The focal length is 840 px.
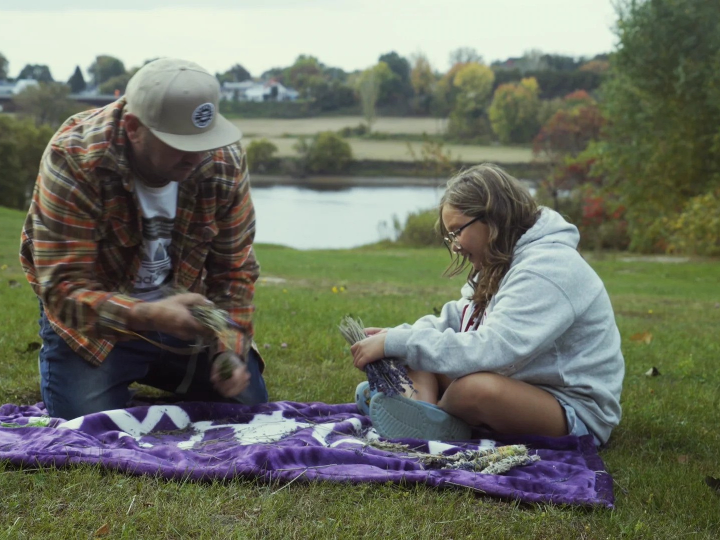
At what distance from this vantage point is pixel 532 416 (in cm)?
383

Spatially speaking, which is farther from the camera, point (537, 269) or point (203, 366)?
point (203, 366)

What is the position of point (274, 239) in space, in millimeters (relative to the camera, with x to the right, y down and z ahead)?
(-3962, -1419, 38731)

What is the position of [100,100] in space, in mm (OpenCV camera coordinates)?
(-18837, -12278, 60274)

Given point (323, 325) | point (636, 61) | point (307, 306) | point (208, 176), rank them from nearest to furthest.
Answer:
1. point (208, 176)
2. point (323, 325)
3. point (307, 306)
4. point (636, 61)

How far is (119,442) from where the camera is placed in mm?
3627

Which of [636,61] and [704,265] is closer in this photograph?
[704,265]

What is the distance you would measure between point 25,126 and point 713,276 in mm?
43843

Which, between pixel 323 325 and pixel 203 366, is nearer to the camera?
pixel 203 366

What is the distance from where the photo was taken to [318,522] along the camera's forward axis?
9.59ft

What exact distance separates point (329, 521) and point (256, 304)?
573 cm

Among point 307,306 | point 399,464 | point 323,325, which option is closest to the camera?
point 399,464

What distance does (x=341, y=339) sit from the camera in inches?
255

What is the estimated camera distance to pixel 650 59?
88.9ft

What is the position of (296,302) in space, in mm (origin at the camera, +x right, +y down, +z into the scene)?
(-667, 342, 8775)

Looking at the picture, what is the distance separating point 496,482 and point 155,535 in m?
1.34

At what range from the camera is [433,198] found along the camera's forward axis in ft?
186

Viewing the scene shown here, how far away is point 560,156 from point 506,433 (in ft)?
163

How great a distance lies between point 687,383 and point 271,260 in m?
14.8

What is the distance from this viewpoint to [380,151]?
210 ft

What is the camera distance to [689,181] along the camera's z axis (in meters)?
28.6

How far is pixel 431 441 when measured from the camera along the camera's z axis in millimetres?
3879

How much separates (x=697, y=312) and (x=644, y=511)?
8.00 meters
